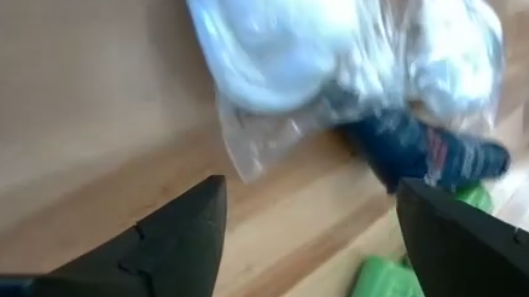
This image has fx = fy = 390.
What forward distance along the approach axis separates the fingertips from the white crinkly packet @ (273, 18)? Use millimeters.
Around 20 millimeters forward.
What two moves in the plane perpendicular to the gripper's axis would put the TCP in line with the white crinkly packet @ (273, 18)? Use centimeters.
To line the gripper up with the white crinkly packet @ (273, 18) in its own frame, it should move 1.1 centimeters to the left and 4.7 centimeters up.
